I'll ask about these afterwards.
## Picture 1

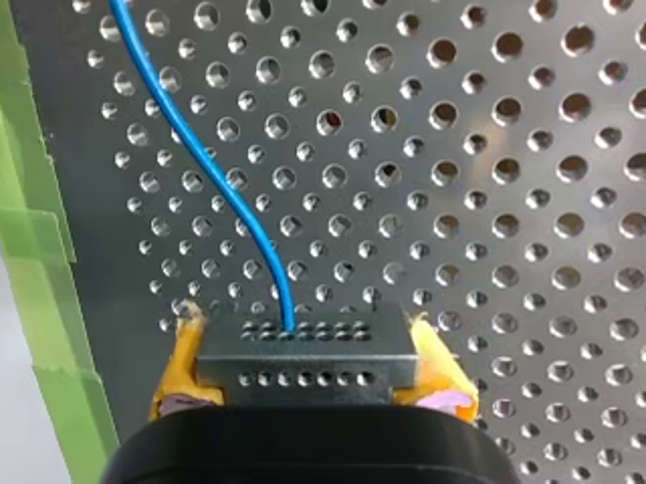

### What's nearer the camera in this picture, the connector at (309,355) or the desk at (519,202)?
the connector

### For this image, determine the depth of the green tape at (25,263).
roughly 28.9 centimeters

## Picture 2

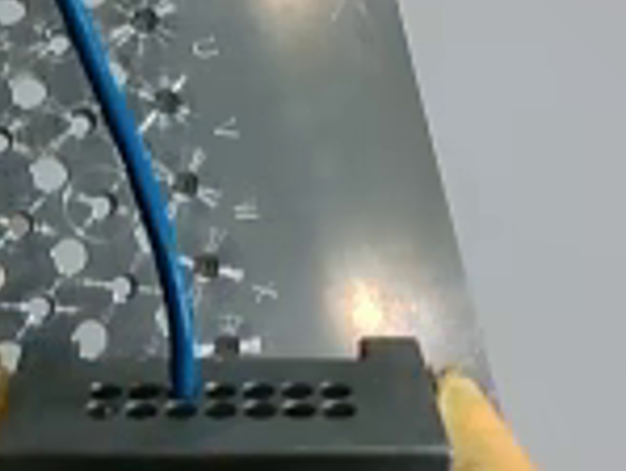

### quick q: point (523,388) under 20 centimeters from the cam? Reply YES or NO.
NO

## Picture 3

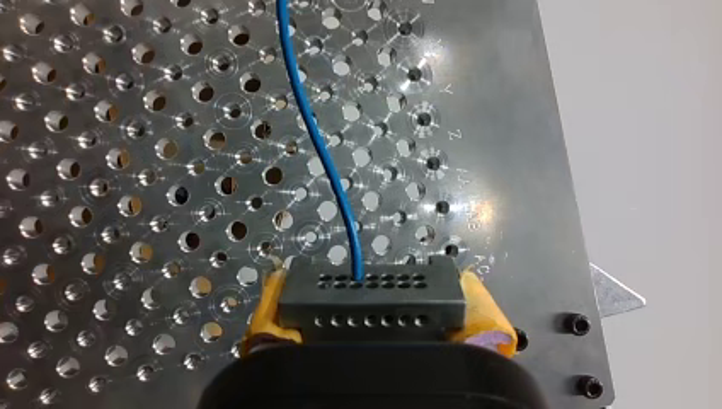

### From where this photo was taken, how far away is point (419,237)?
roughly 22.9 centimeters

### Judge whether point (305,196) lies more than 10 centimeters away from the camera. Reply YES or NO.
YES

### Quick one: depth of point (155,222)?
roughly 21.6 centimeters

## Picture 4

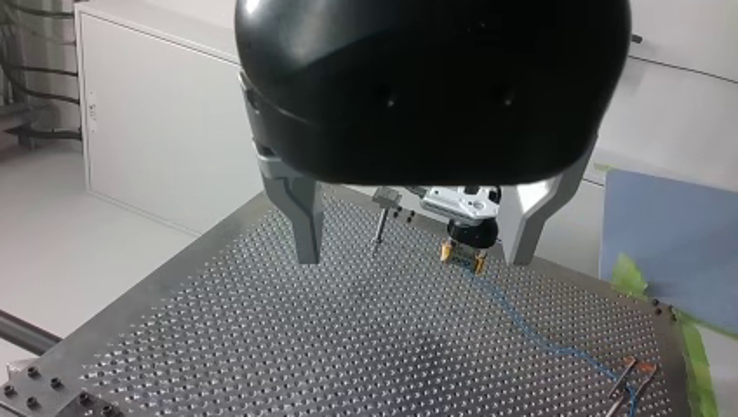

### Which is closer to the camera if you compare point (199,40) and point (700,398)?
point (700,398)

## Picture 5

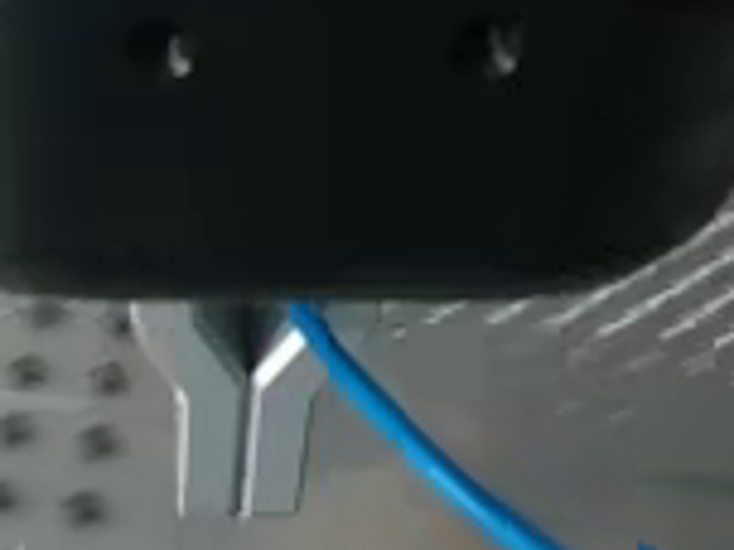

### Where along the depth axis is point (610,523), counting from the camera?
roughly 49.1 centimeters

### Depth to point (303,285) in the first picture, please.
roughly 25.1 centimeters

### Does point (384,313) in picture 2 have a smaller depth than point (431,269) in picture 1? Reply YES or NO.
NO

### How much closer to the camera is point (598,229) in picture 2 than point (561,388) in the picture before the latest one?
42.5 centimeters

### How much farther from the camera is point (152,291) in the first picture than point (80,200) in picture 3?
6.2 centimeters

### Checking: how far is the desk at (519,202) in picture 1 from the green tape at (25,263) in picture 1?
roughly 22.6 centimeters

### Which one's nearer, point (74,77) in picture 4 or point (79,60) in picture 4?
point (79,60) in picture 4

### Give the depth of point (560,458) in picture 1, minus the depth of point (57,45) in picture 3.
4.3 centimeters

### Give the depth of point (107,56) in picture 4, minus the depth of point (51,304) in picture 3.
154.6 centimeters

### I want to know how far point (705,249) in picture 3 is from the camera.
roughly 26.0 centimeters

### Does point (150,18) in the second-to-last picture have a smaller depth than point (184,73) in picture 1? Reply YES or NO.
NO

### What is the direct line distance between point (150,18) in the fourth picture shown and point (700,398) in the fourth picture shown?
roughly 181.1 centimeters

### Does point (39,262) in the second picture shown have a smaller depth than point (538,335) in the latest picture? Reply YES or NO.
YES

